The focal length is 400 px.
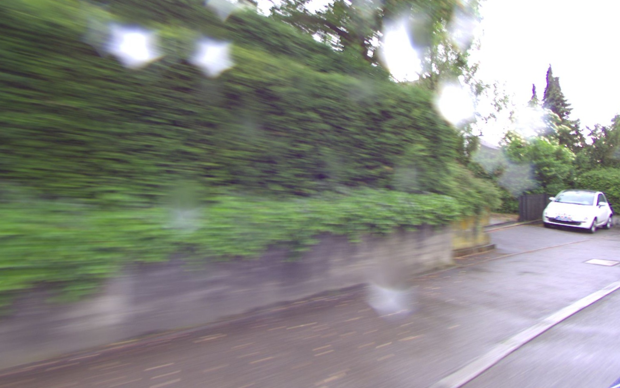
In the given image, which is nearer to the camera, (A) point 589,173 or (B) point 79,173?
(B) point 79,173

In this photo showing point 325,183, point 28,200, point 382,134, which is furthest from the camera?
point 382,134

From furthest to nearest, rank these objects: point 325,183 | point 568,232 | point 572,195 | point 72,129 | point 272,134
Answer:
1. point 572,195
2. point 568,232
3. point 325,183
4. point 272,134
5. point 72,129

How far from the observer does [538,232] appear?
13.5 meters

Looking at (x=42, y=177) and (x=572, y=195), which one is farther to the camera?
(x=572, y=195)

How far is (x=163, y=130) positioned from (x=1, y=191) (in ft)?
5.50

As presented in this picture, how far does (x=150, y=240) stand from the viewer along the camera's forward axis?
3.93m

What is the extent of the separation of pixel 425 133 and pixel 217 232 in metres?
5.33

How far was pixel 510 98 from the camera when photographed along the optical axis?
24706 millimetres

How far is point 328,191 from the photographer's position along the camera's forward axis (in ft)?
21.4

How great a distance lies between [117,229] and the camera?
3.74 meters

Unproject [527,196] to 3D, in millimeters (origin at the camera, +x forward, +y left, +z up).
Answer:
(16039, -8475, -107)

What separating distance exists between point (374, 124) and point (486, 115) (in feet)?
57.7

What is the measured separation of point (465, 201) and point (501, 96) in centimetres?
1767

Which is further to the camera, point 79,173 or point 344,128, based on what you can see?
point 344,128

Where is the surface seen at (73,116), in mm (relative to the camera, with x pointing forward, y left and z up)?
(3852, 2327, 735)

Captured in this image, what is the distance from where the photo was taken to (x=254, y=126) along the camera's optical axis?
215 inches

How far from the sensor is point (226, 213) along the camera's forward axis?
4.60 metres

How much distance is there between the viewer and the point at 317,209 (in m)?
5.52

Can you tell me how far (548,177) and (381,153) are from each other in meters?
14.0

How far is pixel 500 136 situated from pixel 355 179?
54.5 feet

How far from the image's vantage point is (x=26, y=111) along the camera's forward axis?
11.8ft

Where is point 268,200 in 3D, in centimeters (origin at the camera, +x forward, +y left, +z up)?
(568, 60, -9)
